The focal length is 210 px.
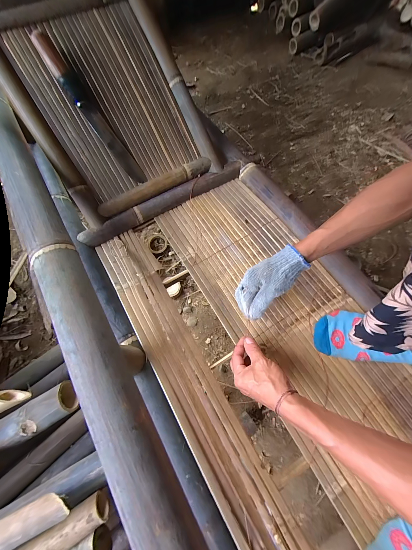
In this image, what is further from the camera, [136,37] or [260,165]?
[260,165]

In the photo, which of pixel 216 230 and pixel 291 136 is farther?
pixel 291 136

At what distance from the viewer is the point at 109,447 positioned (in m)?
0.26

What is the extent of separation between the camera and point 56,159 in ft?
1.65

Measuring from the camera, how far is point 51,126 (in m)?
0.50

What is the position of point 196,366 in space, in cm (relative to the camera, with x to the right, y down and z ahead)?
(-1.9, 18.8, 43.3)

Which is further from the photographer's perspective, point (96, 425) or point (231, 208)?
point (231, 208)

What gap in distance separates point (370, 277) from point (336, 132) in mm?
833

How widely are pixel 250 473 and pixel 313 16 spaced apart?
6.652 ft

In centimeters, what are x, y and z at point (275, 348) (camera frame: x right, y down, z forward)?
(14.8, 15.5, 44.6)

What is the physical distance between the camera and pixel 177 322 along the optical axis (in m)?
0.46

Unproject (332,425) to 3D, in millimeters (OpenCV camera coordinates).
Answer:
(158, 189, 264)

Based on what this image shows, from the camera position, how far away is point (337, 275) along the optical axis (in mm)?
498

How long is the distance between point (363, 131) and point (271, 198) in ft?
3.41

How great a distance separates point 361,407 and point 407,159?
1.27 meters

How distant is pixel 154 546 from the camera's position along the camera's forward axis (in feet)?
0.73

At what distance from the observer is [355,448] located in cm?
24.2

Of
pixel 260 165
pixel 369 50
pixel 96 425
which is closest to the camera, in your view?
pixel 96 425

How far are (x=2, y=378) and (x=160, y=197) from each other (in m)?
0.79

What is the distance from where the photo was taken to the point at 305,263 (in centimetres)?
35.6

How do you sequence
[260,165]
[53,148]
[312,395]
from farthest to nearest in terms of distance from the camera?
[260,165]
[53,148]
[312,395]

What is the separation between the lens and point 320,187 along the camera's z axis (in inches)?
39.56

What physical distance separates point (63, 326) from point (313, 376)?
18.20 inches
